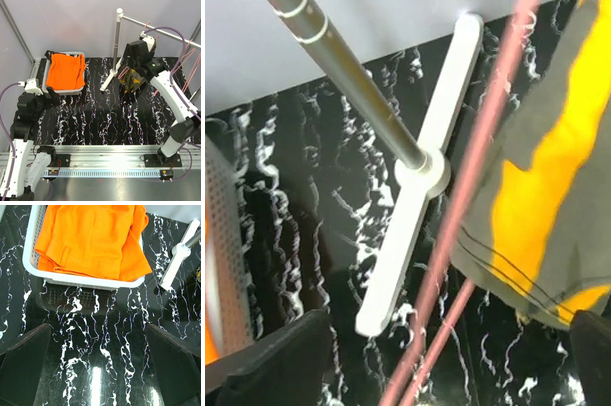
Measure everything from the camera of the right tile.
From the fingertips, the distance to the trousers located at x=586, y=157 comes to 5.0 inches.
